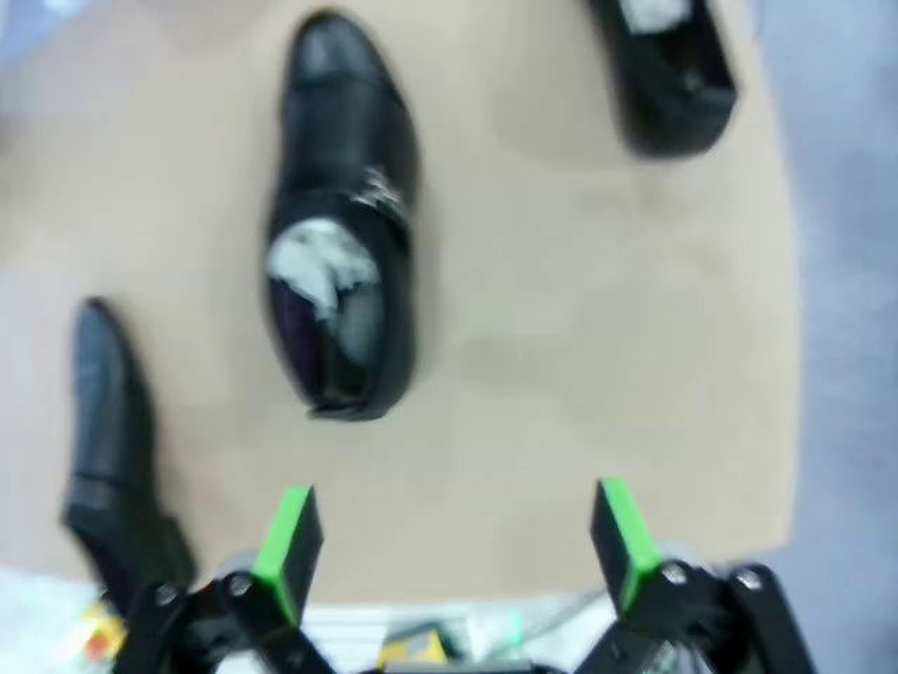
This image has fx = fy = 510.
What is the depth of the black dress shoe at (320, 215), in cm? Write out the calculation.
Real size ≈ 7.6 cm
Opposite edges: (272, 214), (411, 217)
Size in pixels = sqrt((411 - 272)^2 + (217 - 214)^2) = 139 px
Depth = focal length * real size / size in pixels = 510 * 7.6 / 139 = 27.9 cm
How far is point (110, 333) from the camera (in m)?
0.34
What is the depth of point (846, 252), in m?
1.10
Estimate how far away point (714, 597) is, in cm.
8.1
